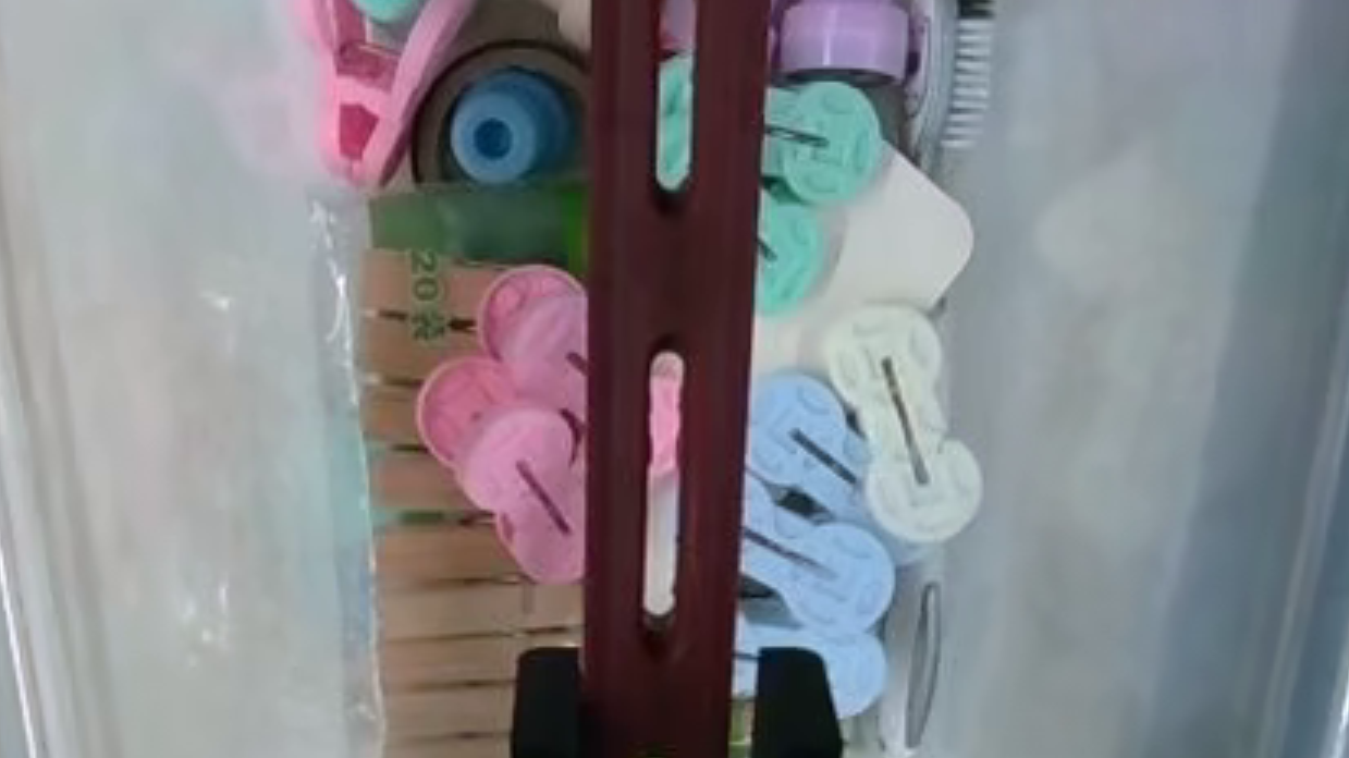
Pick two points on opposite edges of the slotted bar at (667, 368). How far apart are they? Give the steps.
Actual size: about 1.9 cm
Endpoints: (592, 367), (745, 370)
Size in the image = sqrt((745 - 592)^2 + (370 - 367)^2) = 153 px
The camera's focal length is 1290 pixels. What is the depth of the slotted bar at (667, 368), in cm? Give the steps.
Distance from the camera = focal length * actual size / size in the image = 1290 * 1.9 / 153 = 16.0 cm
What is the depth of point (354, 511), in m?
0.322
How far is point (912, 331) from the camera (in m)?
0.293
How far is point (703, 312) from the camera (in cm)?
15.4
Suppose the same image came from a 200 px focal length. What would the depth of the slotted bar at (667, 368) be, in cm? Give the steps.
Distance from the camera = focal length * actual size / size in the image = 200 * 1.9 / 153 = 2.5 cm
